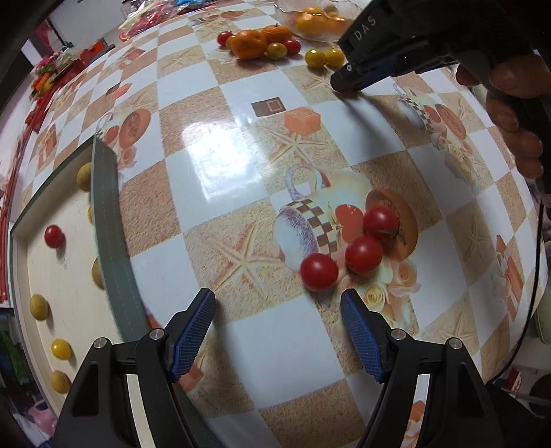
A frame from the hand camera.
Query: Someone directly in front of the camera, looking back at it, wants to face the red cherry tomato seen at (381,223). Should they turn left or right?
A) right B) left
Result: B)
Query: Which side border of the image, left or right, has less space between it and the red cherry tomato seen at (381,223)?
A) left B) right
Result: B)
